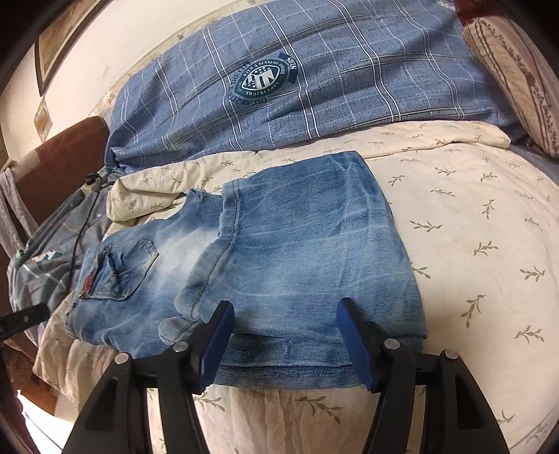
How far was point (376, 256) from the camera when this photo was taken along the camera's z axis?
12.1cm

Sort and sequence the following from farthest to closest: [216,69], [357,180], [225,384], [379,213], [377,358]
[216,69], [357,180], [379,213], [225,384], [377,358]

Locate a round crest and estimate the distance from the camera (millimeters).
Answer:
(261, 79), 335 millimeters

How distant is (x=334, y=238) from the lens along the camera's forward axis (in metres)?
0.15

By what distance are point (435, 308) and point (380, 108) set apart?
0.36m

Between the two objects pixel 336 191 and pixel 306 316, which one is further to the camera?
pixel 336 191

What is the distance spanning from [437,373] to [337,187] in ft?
0.48

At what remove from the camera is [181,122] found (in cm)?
38.7

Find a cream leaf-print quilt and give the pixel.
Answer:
[472, 227]

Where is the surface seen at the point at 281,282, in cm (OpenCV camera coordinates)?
(-0.1, 2.5, 14.5)

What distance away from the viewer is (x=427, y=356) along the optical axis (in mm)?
62

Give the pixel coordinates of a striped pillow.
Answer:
[517,77]

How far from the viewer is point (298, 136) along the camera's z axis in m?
0.36

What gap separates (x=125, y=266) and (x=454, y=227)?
0.34 meters

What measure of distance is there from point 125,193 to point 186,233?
25.4cm

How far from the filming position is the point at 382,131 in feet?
1.00

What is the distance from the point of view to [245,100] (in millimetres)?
353

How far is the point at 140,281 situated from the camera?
0.19 meters

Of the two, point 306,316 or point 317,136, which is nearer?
point 306,316

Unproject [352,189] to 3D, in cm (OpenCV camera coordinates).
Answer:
(5.3, -4.4, 15.7)
